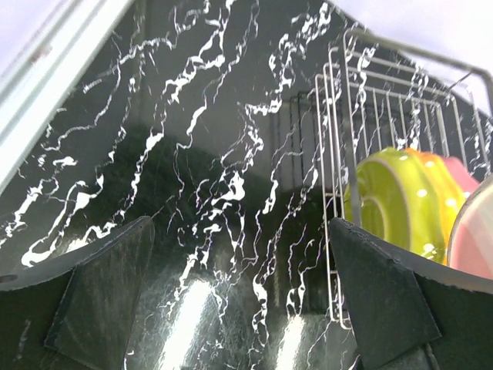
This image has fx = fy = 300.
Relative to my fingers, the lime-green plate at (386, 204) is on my right.
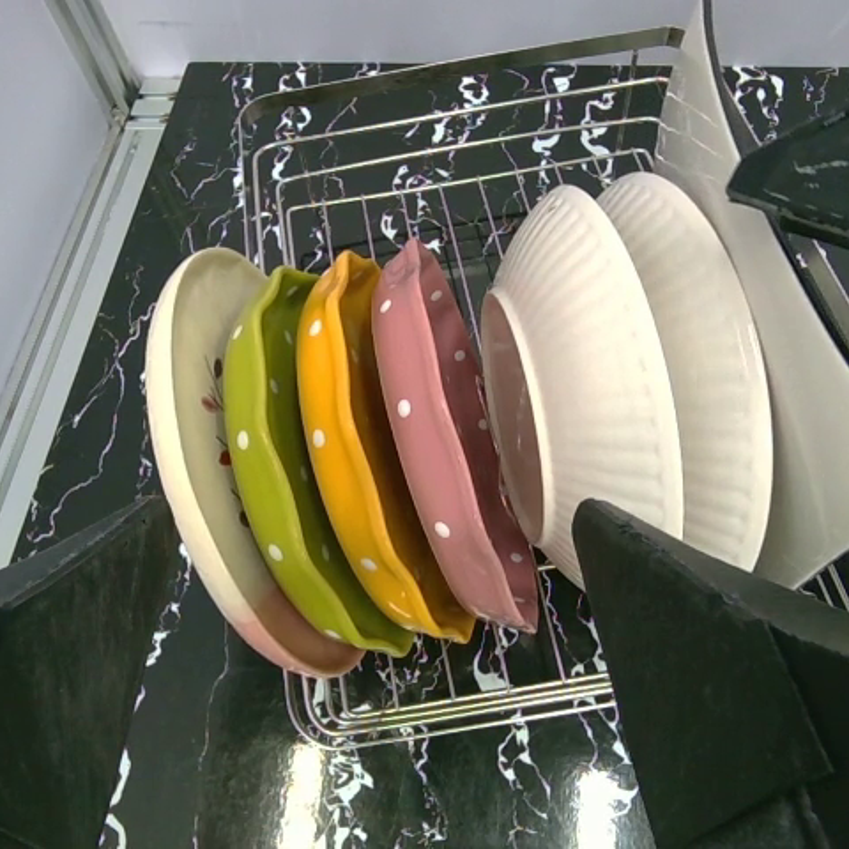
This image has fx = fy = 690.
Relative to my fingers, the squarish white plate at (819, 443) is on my right.
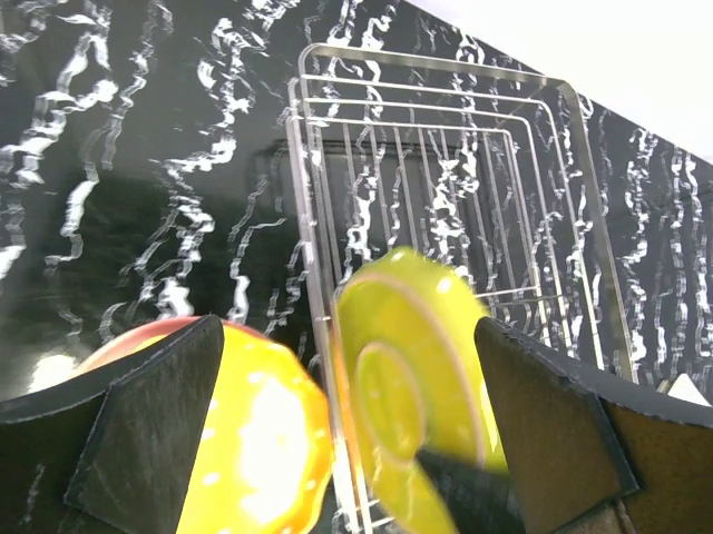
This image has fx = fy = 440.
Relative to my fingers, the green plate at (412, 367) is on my right.
